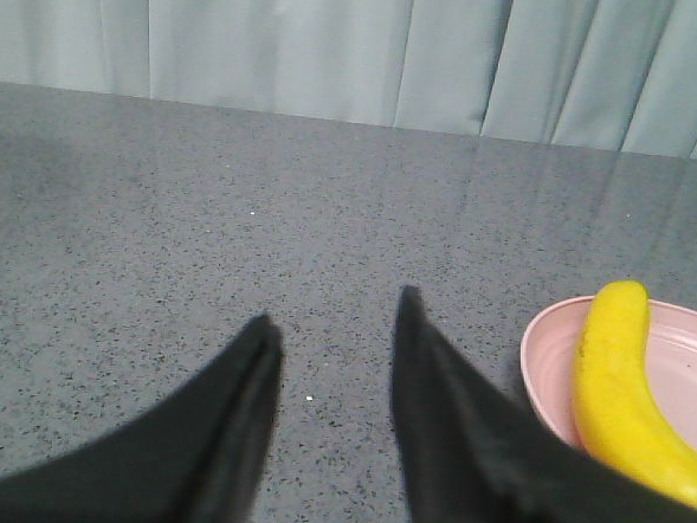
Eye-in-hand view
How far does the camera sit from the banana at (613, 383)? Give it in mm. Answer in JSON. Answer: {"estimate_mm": 316}
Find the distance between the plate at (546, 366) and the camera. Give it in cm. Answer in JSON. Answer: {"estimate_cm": 36.3}
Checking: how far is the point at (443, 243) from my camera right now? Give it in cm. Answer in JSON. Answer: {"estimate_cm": 50.1}
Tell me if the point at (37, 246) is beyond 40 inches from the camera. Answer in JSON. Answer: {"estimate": false}
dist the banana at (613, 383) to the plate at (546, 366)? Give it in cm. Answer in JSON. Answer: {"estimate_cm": 5.1}
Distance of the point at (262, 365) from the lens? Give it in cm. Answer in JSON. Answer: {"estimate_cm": 10.3}
